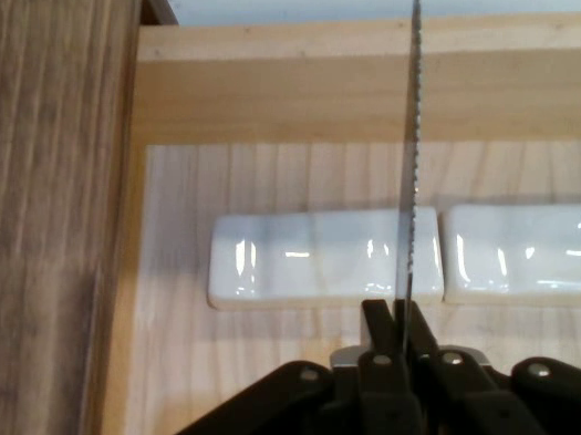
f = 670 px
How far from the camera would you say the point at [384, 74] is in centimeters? 26 cm
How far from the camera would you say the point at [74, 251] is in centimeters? 22 cm
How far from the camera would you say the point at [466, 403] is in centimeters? 11 cm
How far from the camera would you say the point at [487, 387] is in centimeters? 13 cm
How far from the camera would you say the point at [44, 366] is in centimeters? 21 cm
